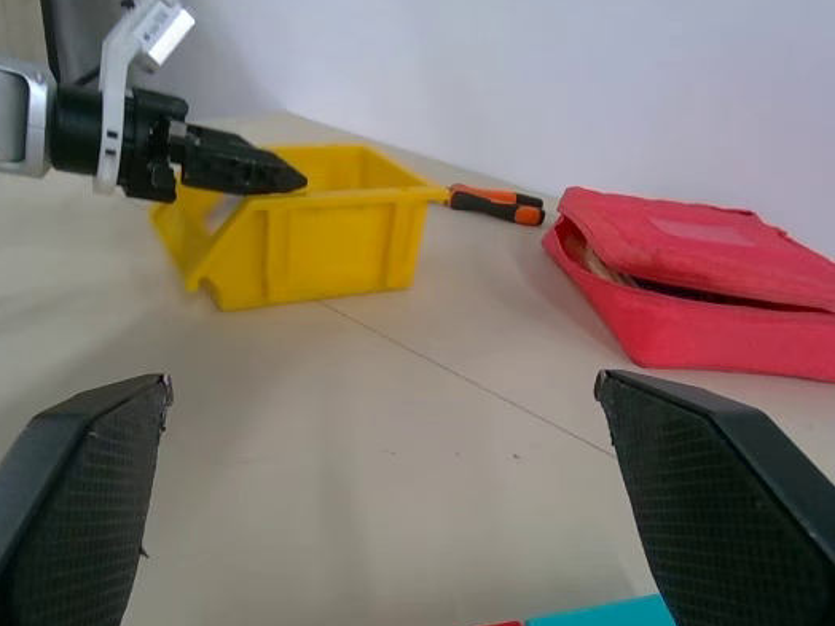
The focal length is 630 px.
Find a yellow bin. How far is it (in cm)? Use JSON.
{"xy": [340, 236], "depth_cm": 42.2}
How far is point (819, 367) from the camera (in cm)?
42.1
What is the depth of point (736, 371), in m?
0.425
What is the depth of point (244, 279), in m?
0.405
